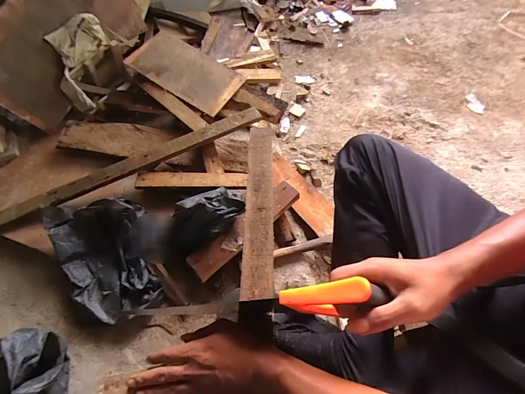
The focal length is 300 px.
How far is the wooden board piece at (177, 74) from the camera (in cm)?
95.3
